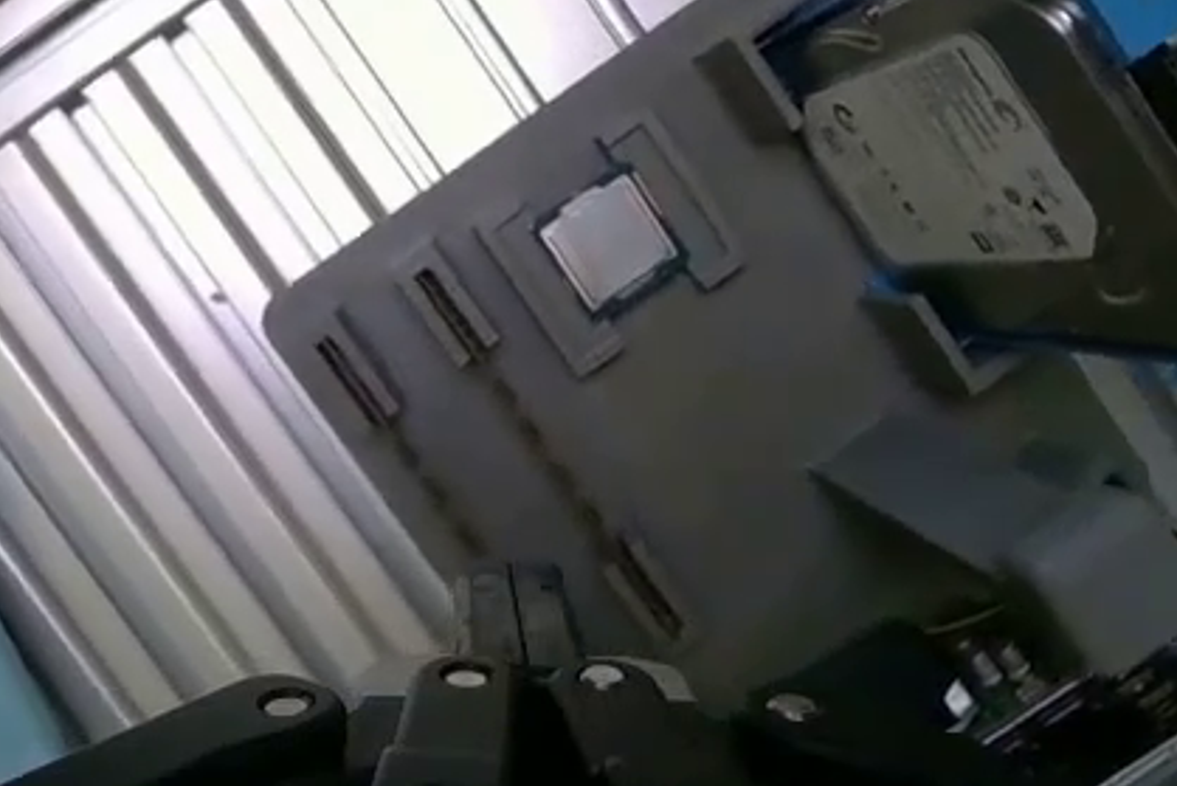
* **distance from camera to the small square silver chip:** 13 in
